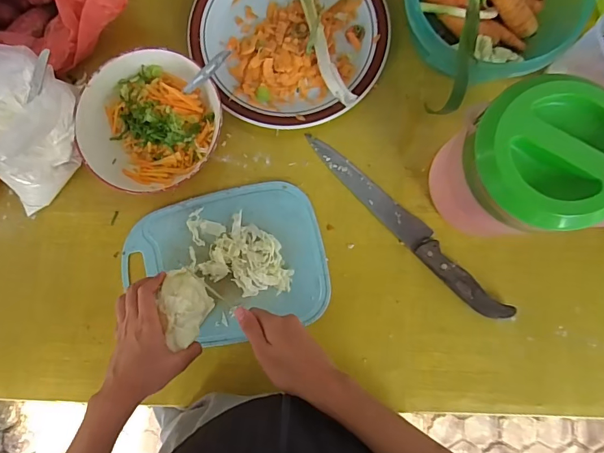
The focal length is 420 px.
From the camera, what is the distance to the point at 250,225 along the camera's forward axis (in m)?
0.511

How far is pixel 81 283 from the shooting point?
19.60 inches

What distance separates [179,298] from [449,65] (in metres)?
0.388

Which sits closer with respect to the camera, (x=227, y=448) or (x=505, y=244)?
(x=227, y=448)

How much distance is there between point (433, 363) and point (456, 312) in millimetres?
65

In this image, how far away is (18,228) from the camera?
19.68 inches

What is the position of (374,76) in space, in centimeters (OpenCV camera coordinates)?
(8.3, -18.0, 53.0)

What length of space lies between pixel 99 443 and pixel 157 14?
0.530 meters

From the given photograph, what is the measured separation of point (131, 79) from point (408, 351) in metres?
0.470

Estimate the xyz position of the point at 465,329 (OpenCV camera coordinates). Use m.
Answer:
(0.184, 0.121, 0.517)

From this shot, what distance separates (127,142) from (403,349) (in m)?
0.417

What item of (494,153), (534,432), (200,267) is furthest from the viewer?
(534,432)

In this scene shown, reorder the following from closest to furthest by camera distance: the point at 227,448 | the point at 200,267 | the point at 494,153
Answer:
the point at 227,448
the point at 494,153
the point at 200,267

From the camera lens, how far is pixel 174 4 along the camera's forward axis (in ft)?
1.849

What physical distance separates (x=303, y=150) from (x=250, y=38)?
0.517 ft

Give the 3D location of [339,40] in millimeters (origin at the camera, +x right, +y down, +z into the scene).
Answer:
(42, -233, 547)

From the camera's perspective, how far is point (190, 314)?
0.423 m

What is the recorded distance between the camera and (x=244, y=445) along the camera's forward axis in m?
0.353

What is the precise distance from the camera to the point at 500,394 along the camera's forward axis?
0.516 metres

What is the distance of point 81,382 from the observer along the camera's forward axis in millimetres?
488

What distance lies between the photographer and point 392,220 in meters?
0.533

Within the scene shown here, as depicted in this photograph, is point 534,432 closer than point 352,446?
No
